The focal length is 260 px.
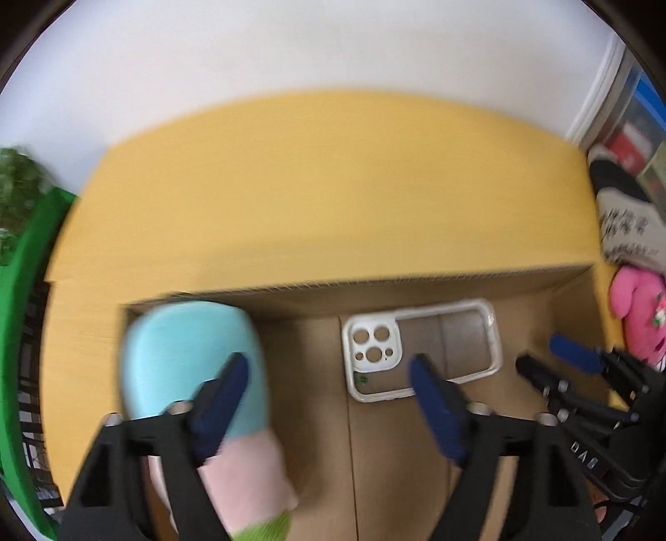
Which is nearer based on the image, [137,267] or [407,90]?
[137,267]

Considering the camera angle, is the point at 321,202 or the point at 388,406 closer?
the point at 388,406

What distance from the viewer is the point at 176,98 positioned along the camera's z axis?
1.237 feet

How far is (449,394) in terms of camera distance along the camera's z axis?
0.273 feet

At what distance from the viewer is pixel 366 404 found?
20.6 cm

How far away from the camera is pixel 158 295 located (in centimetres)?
24.9

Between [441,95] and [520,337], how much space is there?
0.50m

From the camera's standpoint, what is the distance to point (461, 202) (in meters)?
0.29

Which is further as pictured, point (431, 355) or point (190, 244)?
point (190, 244)

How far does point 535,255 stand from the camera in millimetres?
265

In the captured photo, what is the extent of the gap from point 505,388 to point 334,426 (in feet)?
0.58

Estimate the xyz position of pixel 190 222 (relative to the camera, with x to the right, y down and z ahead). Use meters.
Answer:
(-0.178, -0.081, 0.287)

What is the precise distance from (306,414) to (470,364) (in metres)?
0.16

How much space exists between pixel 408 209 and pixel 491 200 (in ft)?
0.46

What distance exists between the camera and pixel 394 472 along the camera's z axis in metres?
0.18

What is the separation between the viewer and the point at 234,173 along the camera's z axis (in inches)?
12.50

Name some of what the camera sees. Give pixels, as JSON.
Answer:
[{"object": "clear phone case", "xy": [420, 347]}, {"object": "plush toy", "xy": [187, 353]}, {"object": "open cardboard box", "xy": [416, 287]}, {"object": "pink soft toy", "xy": [637, 316]}]

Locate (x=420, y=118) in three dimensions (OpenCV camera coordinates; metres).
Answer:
(0.166, -0.302, 0.373)
